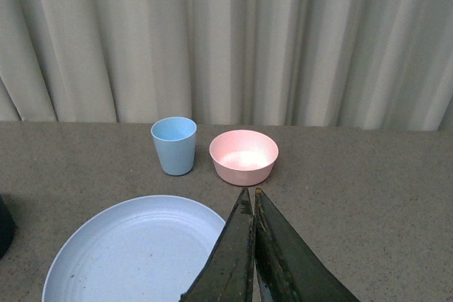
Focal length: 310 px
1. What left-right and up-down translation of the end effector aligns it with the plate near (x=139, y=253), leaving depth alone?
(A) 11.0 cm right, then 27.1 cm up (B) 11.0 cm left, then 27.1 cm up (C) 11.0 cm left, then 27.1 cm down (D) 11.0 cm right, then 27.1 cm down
C
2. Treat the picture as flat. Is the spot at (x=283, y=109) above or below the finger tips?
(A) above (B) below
A
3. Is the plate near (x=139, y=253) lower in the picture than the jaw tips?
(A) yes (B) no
A
